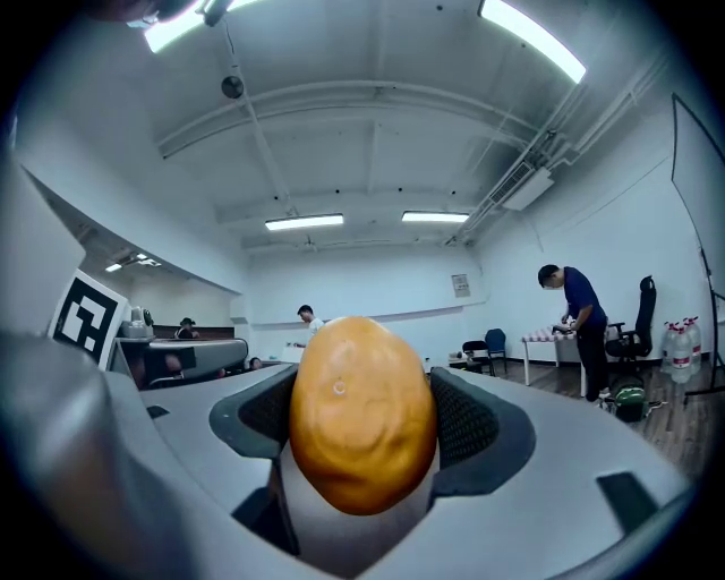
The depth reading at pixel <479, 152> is 2.13m.
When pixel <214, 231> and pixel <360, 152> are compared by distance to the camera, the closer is pixel <360, 152>.
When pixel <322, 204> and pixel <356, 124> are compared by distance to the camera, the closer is pixel <356, 124>.
